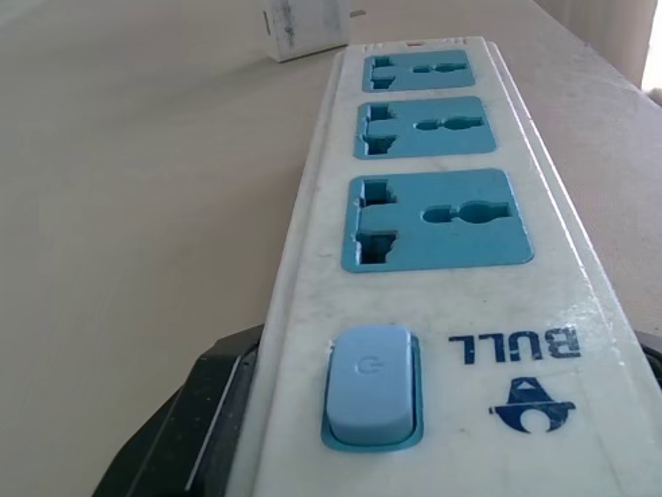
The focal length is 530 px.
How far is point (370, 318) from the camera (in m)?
0.08
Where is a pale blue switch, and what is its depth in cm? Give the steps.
Pixel: (370, 388)
Opposite edges: (327, 387), (412, 384)
Size in the image = √((412 - 327)² + (387 - 384)²) = 85 px
Physical size ≈ 1.0 cm
Distance = focal length · physical size / size in the image = 530 · 1.0 / 85 = 6.2 cm
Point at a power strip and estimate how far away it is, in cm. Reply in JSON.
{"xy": [462, 441], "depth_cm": 6.2}
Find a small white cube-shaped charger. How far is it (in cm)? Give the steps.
Pixel: (307, 16)
Opposite edges: (263, 20), (347, 15)
Size in the image = √((347 - 263)² + (20 - 15)²) = 84 px
Physical size ≈ 4.4 cm
Distance = focal length · physical size / size in the image = 530 · 4.4 / 84 = 27.8 cm
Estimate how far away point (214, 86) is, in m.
0.25
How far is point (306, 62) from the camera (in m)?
0.26
